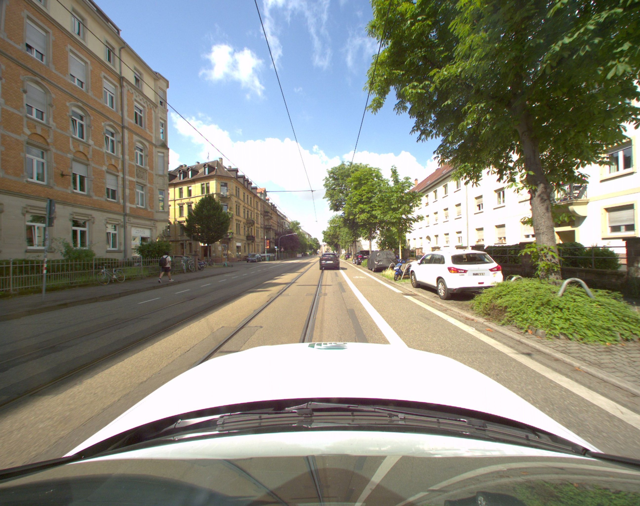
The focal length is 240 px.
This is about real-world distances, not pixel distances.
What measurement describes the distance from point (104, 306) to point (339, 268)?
55.5 feet

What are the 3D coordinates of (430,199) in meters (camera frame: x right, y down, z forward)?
(14.80, -7.18, 33.24)

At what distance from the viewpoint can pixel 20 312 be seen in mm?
6850

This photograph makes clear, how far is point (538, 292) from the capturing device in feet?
15.8

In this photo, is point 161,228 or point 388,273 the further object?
point 161,228

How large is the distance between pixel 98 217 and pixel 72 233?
2.27 m

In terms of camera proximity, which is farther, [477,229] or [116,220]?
[477,229]

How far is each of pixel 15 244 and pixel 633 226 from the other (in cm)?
3198

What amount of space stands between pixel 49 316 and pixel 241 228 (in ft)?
142

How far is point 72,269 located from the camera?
13.4m

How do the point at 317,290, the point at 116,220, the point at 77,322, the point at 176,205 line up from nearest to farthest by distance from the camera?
the point at 77,322, the point at 317,290, the point at 116,220, the point at 176,205

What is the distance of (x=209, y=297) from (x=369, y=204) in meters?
18.7

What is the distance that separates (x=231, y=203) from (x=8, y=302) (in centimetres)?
3845

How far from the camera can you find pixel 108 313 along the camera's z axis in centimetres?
669

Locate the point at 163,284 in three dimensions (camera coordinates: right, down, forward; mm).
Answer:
(-8690, 1750, 12920)

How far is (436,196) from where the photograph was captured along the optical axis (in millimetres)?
32081

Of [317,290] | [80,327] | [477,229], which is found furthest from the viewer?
[477,229]

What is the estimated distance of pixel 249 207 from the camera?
54.3m

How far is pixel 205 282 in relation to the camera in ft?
46.0

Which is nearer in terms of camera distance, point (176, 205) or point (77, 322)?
point (77, 322)

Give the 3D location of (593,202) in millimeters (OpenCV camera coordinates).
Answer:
(14614, -2631, 12988)

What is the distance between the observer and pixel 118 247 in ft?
66.3

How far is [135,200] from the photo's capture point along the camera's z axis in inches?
855
